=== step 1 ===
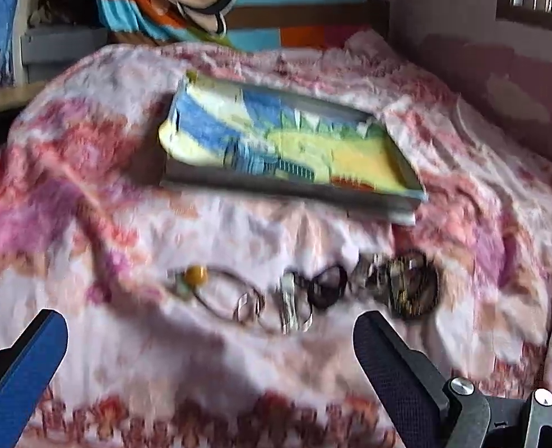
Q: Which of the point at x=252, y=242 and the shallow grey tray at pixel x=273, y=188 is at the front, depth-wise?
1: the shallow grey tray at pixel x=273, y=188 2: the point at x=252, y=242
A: 2
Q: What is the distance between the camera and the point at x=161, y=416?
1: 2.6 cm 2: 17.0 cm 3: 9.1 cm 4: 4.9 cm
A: 2
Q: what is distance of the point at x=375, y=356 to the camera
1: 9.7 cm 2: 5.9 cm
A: 1
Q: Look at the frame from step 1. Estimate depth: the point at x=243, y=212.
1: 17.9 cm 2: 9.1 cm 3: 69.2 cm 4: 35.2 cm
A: 4
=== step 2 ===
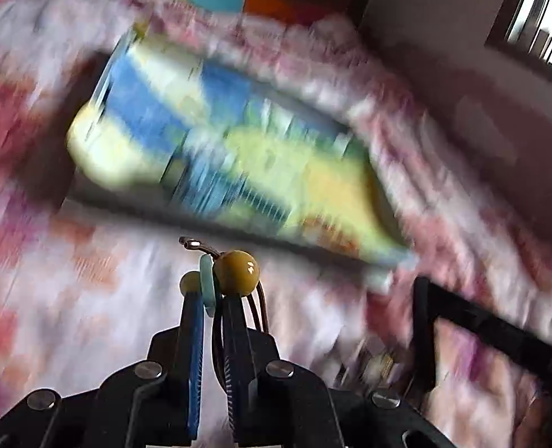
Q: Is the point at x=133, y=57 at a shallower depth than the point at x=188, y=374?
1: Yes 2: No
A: 2
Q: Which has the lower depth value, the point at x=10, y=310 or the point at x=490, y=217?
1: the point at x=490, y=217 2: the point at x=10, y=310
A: 2
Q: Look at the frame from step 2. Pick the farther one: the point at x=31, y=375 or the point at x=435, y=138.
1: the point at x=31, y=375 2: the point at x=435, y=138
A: 2
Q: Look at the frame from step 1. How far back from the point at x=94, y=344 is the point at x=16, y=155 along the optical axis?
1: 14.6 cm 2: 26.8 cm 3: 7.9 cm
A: 1
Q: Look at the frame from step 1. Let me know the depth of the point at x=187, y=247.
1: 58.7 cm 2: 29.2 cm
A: 2
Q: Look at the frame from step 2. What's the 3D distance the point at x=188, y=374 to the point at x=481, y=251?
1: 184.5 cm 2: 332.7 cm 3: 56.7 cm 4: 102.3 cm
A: 3
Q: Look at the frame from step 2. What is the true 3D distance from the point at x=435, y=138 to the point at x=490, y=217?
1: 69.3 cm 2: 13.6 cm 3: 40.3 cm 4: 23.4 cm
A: 3
